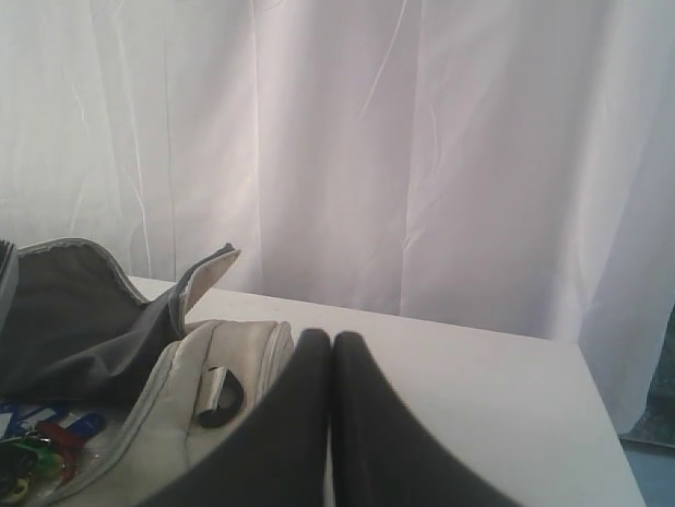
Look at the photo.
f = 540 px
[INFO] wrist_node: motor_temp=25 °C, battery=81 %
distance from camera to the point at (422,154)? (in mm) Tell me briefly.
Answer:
Around 789 mm.
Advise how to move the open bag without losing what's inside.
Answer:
Close the flap first, keep it upright
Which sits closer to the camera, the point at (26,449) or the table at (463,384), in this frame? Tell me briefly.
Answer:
Going with the point at (26,449).
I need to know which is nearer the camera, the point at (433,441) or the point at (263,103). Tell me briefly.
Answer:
It looks like the point at (433,441) is nearer.
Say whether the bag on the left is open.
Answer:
Yes, the bag on the left is open.
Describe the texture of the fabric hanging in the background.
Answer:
Soft vertical folds and creases
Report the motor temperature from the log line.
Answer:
The motor temperature is 25 °C.
